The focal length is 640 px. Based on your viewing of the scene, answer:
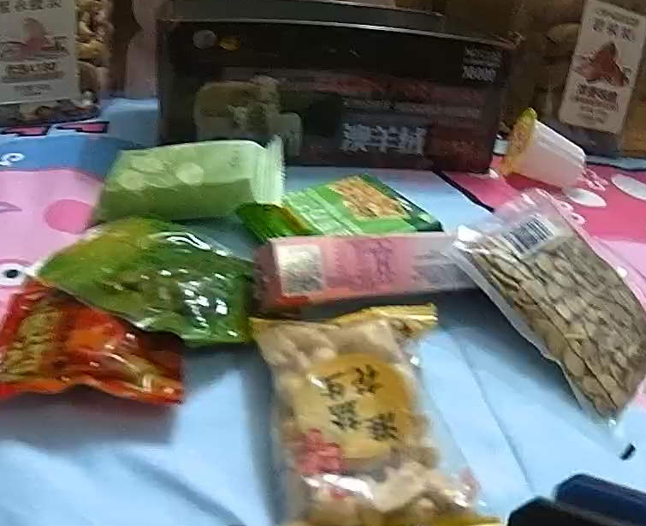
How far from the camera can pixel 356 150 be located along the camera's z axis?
372mm

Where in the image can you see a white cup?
(545, 152)

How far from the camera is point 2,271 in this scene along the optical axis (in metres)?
0.25

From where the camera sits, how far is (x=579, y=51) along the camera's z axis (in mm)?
425

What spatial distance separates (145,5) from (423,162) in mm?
251

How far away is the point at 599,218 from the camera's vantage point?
0.37 m

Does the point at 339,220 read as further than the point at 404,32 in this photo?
No

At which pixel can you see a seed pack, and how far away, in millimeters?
(571, 301), 246 millimeters

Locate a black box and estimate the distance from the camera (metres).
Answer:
[331,87], 0.350 metres

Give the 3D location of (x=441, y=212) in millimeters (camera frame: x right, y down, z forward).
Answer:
(62, -28, 337)

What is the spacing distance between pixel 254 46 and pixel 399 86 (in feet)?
0.28

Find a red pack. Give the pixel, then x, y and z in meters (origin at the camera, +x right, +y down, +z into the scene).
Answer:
(74,353), at (-0.081, 0.027, 0.196)

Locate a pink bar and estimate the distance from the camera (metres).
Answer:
[365, 263], 0.234 metres

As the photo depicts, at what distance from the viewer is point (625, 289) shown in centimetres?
26.7

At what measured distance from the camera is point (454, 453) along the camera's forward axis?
194 millimetres

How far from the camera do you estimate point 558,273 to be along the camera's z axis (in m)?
0.25

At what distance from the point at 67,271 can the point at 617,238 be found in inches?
11.56

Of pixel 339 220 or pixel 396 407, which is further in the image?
pixel 339 220

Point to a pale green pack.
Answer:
(190, 177)

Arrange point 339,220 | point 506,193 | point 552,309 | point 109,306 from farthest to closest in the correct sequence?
point 506,193, point 339,220, point 552,309, point 109,306

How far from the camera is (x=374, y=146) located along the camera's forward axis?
1.224ft

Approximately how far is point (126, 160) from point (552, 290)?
0.682 ft

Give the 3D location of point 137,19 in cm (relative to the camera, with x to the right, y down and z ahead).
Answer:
(-14.3, -19.6, 46.2)
